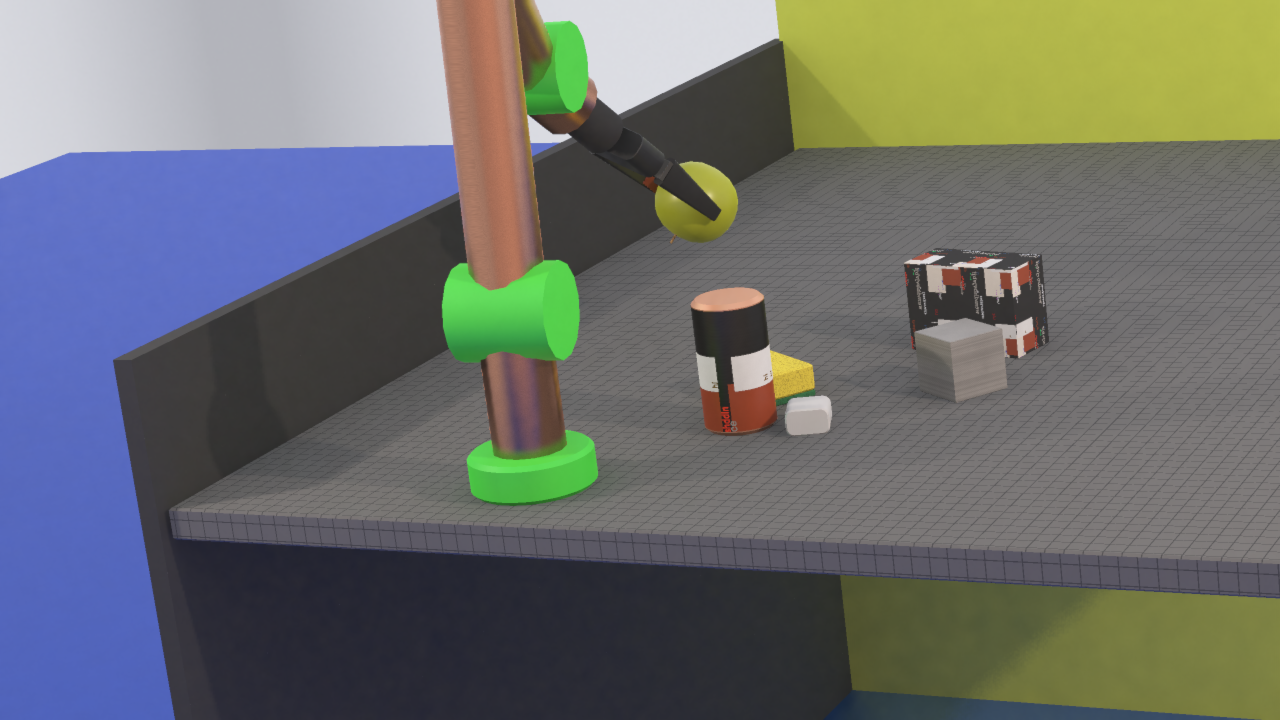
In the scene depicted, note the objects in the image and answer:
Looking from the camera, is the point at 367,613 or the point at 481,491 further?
the point at 367,613

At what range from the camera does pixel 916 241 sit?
3278 mm

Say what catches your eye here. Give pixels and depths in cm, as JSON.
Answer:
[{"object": "charger", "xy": [808, 416], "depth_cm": 262.2}, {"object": "box", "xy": [980, 294], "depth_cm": 278.8}]

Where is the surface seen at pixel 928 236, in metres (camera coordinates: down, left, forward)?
(-0.137, -0.321, 3.294)

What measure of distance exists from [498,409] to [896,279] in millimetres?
720

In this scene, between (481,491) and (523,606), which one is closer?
(481,491)

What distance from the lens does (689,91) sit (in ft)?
11.73

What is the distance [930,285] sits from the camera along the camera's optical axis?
9.254 feet

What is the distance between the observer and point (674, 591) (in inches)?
140.17

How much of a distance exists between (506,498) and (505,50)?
382 millimetres

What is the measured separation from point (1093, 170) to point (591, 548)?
4.156 feet

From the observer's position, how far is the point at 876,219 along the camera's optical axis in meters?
3.40

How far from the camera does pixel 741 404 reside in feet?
8.66

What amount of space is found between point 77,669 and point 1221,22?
2.02m

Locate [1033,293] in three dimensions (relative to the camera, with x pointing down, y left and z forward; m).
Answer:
(-0.063, -0.372, 2.794)

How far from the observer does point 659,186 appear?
2971 mm

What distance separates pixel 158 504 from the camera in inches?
103.96

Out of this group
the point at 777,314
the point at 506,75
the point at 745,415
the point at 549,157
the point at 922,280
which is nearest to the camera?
the point at 506,75
